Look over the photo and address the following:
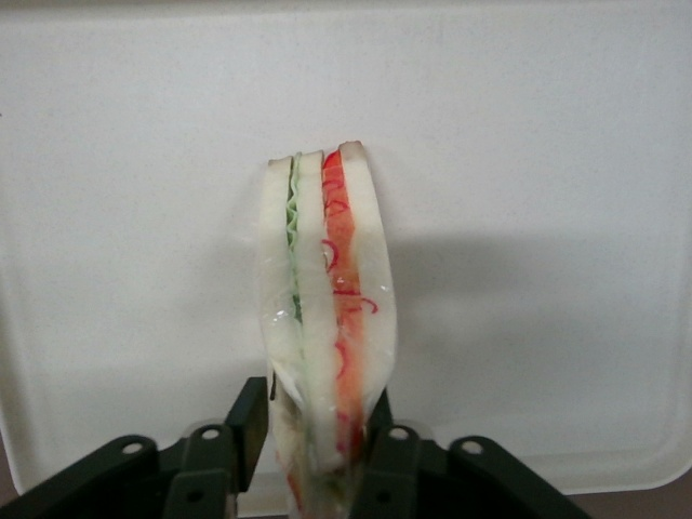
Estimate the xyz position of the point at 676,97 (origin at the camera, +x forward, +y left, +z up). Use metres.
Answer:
(0.200, -0.156, 0.080)

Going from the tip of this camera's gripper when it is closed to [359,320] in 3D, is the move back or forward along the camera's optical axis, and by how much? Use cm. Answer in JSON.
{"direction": "back", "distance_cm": 3.0}

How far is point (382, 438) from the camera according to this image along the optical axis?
0.115 metres

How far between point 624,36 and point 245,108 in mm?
179

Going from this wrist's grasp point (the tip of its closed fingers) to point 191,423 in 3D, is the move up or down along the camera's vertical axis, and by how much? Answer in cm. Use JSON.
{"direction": "down", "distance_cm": 3.5}

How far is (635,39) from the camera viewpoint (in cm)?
19.4

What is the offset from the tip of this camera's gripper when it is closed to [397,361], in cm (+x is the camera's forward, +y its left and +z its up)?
(6.0, -3.8, 0.1)

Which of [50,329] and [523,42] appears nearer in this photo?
[523,42]

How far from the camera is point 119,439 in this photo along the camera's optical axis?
0.362 feet

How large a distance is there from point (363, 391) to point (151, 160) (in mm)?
151

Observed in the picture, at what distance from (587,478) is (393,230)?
0.185 meters

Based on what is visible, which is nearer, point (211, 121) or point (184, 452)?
point (184, 452)

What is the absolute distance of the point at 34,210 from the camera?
203 millimetres

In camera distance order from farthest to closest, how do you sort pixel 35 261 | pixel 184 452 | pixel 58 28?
pixel 35 261
pixel 58 28
pixel 184 452

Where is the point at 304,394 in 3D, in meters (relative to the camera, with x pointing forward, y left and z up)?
(0.128, 0.014, -0.039)

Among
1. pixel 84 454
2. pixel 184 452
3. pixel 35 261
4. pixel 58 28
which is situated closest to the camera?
pixel 184 452

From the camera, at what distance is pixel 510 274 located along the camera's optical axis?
0.216 meters

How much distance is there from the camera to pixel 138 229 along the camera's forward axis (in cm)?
20.7

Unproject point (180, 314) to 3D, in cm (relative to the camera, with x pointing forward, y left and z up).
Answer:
(21.6, 8.7, -2.5)

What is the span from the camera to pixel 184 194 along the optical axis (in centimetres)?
20.4

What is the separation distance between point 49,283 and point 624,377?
30.9 cm

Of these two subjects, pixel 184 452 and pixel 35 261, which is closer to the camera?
pixel 184 452

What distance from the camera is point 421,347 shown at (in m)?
0.223

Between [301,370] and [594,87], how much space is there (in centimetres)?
18.8

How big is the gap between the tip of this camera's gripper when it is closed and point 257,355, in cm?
6.9

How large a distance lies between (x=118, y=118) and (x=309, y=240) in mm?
122

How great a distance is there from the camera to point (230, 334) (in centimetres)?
21.9
